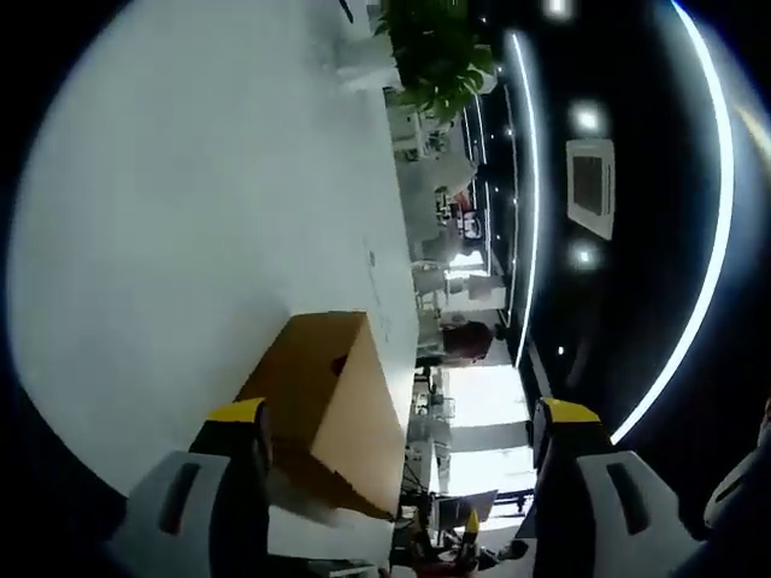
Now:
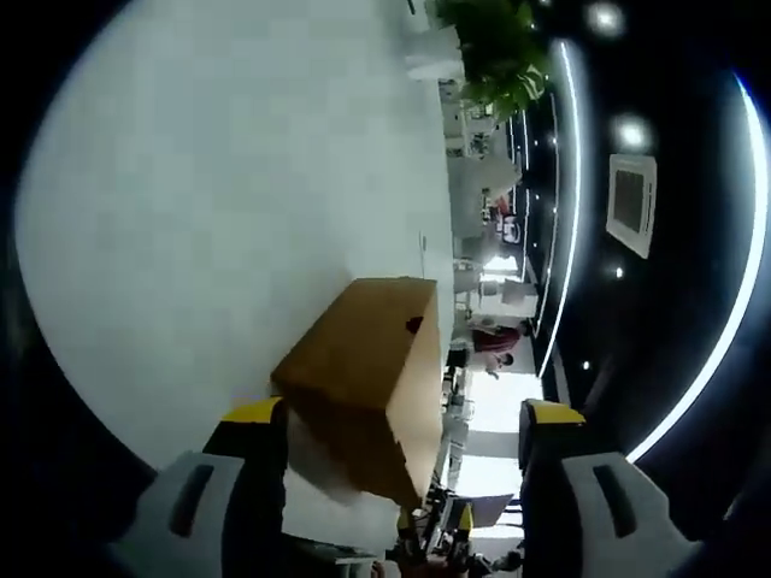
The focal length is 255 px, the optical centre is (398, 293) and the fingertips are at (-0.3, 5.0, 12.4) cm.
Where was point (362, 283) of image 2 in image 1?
[296, 320]
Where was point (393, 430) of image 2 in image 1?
[326, 463]
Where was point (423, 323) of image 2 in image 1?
[350, 360]
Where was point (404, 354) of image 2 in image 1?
[328, 397]
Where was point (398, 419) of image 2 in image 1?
[330, 453]
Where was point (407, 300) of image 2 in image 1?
[335, 337]
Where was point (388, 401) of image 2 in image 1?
[313, 443]
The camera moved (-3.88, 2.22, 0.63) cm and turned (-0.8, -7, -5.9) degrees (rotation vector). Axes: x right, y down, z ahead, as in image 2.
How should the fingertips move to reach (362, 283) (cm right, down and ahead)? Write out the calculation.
Match in image 1: (296, 320)
Lens distortion: too large to triangulate
Estimated depth ≈ 27.2 cm
Right of the camera = (x − centre x) × depth ÷ focal length = (362 − 398) × 27.2 ÷ 255 = -3.8 cm
Down from the camera = (y − centre y) × depth ÷ focal length = (283 − 293) × 27.2 ÷ 255 = -1.1 cm
Offset = (right, down, depth) − fingertips = (-3.8, -1.1, 27.2) − (-0.3, 5.0, 12.4) = (-3.5, -6.1, 14.8) cm
Between the fingers? no
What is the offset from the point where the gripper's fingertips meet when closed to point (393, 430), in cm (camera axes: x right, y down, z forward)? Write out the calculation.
Match in image 1: (326, 463)
Lens distortion: too large to triangulate
Estimated depth ≈ 14.6 cm
Right of the camera ≈ -0.3 cm
Down from the camera ≈ 8.8 cm
Offset = (right, down, depth) − fingertips = (-0.3, 8.8, 14.6) − (-0.3, 5.0, 12.4) = (0.0, 3.8, 2.2) cm
Between the fingers? no
